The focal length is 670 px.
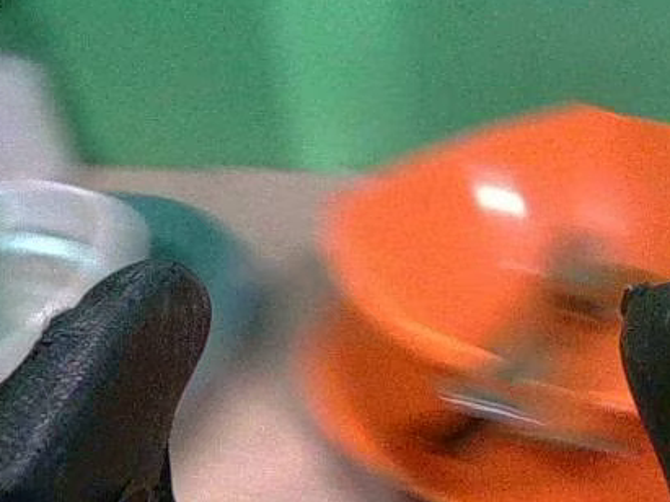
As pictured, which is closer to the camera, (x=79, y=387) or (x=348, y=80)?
(x=79, y=387)

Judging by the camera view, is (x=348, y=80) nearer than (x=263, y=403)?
No

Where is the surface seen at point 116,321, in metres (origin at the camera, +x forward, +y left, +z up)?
(0.077, 0.025, -0.008)

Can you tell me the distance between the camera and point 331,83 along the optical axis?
0.408 m

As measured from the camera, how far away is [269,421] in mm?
255

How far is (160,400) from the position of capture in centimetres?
8.4

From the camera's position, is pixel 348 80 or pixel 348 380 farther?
pixel 348 80

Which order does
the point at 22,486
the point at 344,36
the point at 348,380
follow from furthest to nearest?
the point at 344,36
the point at 348,380
the point at 22,486

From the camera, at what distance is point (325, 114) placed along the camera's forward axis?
42.0 cm

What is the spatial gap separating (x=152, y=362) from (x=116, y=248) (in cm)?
19.0

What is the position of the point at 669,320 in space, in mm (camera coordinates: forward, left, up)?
(85, -44, -9)

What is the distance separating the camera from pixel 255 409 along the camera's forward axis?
0.261 meters

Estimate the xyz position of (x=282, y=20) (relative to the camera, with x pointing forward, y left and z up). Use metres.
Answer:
(0.400, 0.032, 0.140)

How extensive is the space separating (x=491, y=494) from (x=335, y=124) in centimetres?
27.6

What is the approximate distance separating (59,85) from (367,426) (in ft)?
1.242

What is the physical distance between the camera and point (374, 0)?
1.228 feet

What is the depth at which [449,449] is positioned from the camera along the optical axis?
21.2 centimetres

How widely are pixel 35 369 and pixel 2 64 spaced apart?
1.398 feet

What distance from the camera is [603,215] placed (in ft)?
0.944

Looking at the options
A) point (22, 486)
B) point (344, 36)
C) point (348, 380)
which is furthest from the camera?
point (344, 36)

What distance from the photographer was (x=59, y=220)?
0.282 m

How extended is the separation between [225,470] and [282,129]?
254mm

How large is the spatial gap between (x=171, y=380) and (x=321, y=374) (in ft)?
0.515
